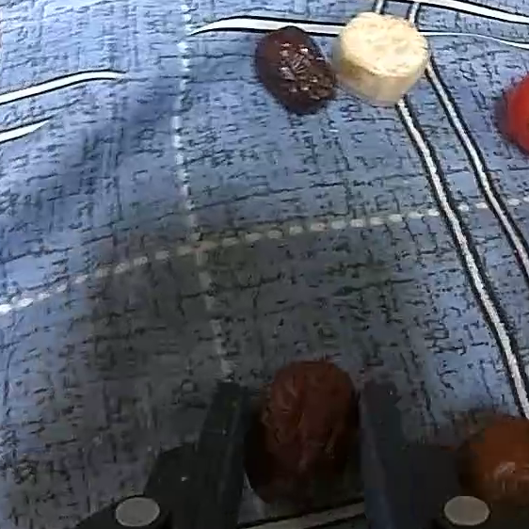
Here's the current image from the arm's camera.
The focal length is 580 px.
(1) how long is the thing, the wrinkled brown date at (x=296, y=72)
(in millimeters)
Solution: 27 millimetres
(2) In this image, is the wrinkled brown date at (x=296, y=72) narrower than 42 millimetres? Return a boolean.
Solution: True
